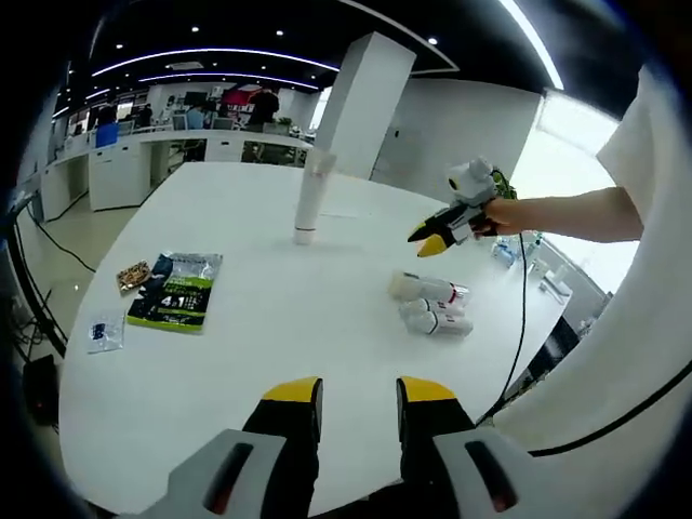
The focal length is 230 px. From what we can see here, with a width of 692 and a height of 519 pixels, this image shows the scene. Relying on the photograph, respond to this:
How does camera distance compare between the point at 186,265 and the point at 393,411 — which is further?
the point at 186,265

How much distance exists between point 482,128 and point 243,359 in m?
3.117

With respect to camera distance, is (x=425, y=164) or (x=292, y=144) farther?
(x=425, y=164)

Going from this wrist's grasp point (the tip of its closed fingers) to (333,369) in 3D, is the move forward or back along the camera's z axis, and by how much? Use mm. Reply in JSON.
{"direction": "forward", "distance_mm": 115}

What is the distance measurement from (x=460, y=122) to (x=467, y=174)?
295.6 cm

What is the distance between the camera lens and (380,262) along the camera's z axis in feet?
1.566

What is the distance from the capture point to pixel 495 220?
32.5 cm

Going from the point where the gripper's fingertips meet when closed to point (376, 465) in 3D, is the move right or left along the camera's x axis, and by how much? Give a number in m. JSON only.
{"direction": "right", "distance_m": 0.022}

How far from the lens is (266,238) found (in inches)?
16.31

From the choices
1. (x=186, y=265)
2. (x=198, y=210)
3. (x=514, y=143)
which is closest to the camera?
(x=186, y=265)

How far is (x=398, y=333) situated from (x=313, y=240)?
0.258m

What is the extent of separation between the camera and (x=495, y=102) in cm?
181.2

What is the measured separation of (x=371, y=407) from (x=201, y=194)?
0.630 metres

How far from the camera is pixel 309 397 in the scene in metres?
0.085

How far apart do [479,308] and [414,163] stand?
311.5 centimetres

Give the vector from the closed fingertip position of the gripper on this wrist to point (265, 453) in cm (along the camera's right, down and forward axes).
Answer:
(-2.4, 0.2, -7.6)

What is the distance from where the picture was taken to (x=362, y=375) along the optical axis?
9.57 inches

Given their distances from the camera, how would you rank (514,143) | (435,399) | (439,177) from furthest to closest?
(439,177), (514,143), (435,399)

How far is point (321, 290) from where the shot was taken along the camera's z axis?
346 millimetres

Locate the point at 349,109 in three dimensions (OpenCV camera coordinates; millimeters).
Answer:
(-74, -1928, 2184)

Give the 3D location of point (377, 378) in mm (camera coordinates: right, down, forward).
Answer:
(25, 122, 245)

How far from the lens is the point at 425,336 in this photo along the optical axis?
0.329 metres

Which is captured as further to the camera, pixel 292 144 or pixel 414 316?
pixel 292 144

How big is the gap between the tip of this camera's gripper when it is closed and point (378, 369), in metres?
0.151

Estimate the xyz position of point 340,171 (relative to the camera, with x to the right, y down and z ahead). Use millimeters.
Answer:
(-202, -1296, 2687)

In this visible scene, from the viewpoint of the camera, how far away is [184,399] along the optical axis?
14.4 cm

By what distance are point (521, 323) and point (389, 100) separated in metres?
2.916
